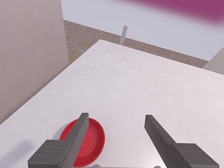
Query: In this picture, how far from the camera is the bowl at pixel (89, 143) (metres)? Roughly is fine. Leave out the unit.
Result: 0.22
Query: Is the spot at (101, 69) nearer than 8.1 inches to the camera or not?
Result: no
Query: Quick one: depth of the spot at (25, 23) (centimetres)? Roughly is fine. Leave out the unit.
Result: 49
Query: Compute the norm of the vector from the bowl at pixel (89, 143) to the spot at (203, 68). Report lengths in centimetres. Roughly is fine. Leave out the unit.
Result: 141
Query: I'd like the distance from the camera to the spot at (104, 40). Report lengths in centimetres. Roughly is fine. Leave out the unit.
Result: 75
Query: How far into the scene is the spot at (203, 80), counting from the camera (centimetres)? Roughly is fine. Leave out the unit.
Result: 58
